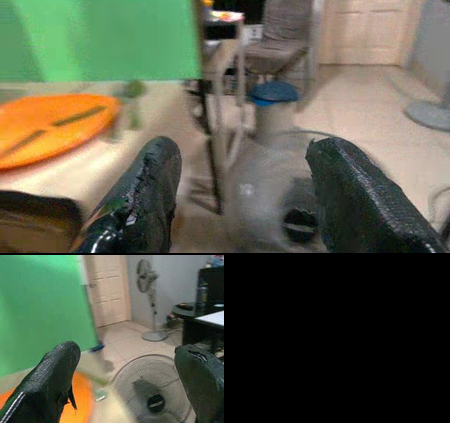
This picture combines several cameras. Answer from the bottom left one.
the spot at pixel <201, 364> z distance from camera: 7.0 centimeters
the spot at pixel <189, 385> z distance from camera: 8.1 centimeters
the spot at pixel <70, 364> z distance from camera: 8.4 centimeters
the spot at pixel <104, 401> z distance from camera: 27.6 centimeters
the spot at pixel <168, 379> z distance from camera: 76.8 centimeters
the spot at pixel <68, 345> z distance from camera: 8.5 centimeters
